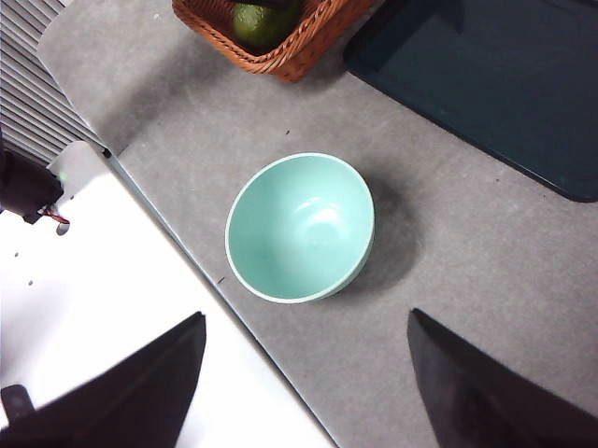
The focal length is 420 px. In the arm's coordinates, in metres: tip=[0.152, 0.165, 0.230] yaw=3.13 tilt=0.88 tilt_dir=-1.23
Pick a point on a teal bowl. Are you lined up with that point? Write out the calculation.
Teal bowl: at (299, 227)
Spot straight below the gripper: (417, 382)
Offset right in the image ≈ -0.085 m
Offset up in the image ≈ 0.126 m
Image right, in the arm's axes = (cos(yaw), sin(yaw)) = (cos(3.13), sin(3.13)) = (-1.000, 0.012)
Image up, in the arm's axes = (-sin(yaw), cos(yaw)) = (-0.012, -1.000)
Move = offset right × image right + offset up × image up = -0.085 × (-1.000, 0.012) + 0.126 × (-0.012, -1.000) = (0.083, -0.127) m
New position = tip + move = (0.152, 0.165) + (0.083, -0.127) = (0.235, 0.038) m
Distance to move = √(0.083² + (-0.127)²) = 0.152 m
Lined up (within 0.02 m)? 0.152 ≥ 0.02, so no
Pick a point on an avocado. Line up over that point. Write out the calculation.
Avocado: at (263, 21)
Spot straight below the gripper: (417, 382)
Offset right in the image ≈ -0.108 m
Offset up in the image ≈ 0.334 m
Image right, in the arm's axes = (cos(yaw), sin(yaw)) = (cos(3.13), sin(3.13)) = (-1.000, 0.012)
Image up, in the arm's axes = (-sin(yaw), cos(yaw)) = (-0.012, -1.000)
Move = offset right × image right + offset up × image up = -0.108 × (-1.000, 0.012) + 0.334 × (-0.012, -1.000) = (0.104, -0.335) m
New position = tip + move = (0.152, 0.165) + (0.104, -0.335) = (0.256, -0.170) m
Distance to move = √(0.104² + (-0.335)²) = 0.351 m
Lined up before moving (within 0.02 m)? 0.351 ≥ 0.02, so no
